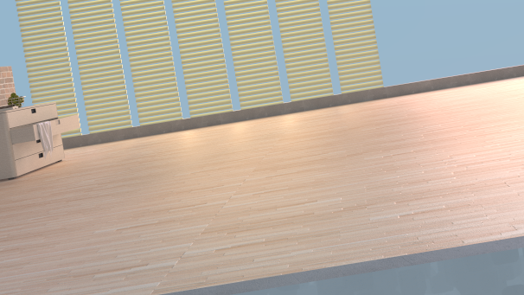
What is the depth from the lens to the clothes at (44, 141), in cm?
705.6
